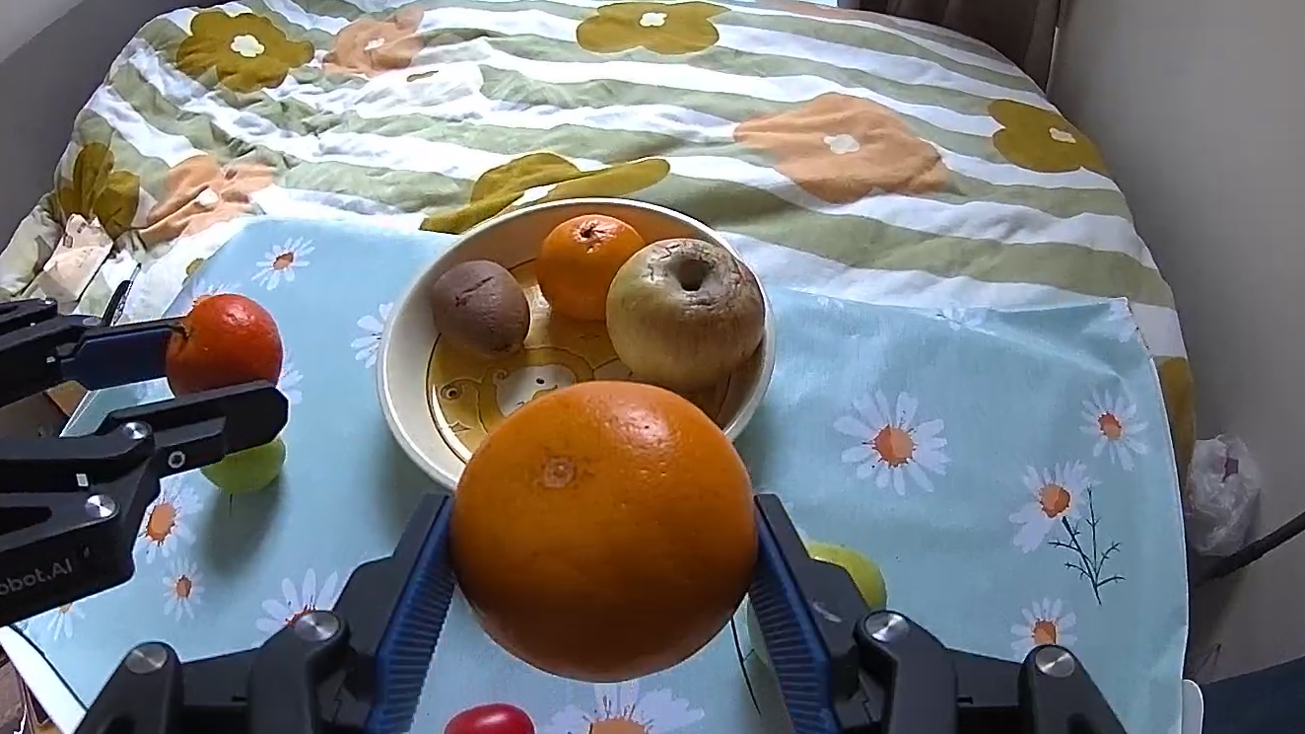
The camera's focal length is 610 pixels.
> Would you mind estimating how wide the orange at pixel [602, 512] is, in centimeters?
around 5.1 centimeters
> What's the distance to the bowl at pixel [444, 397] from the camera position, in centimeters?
around 31.0 centimeters
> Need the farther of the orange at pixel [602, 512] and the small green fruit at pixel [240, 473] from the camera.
the small green fruit
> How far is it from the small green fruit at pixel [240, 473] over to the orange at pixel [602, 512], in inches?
around 10.1 inches
